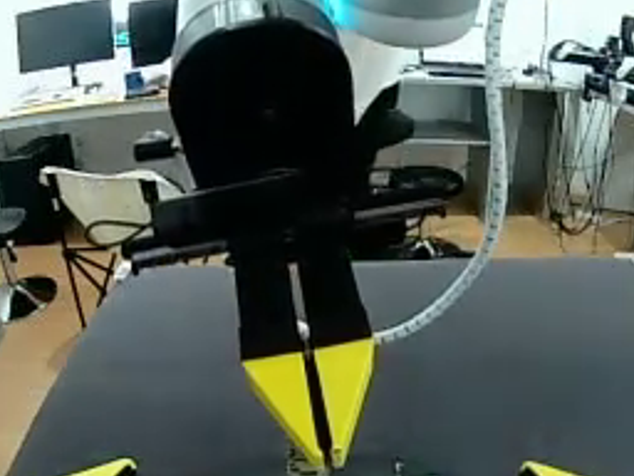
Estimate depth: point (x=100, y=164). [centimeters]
272.6 cm
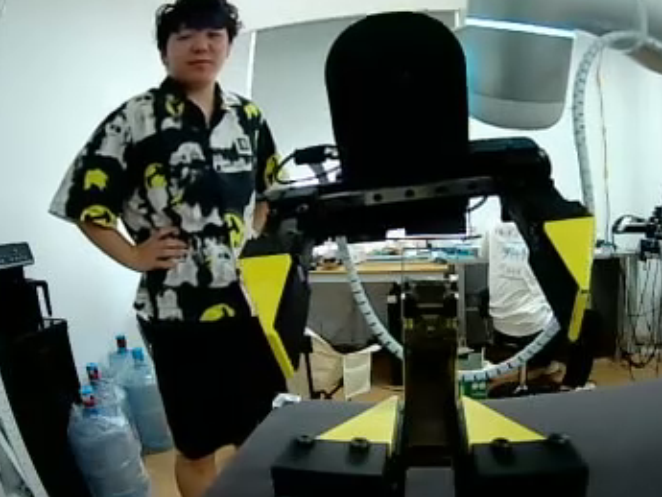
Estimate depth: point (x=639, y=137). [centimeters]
220.4 cm
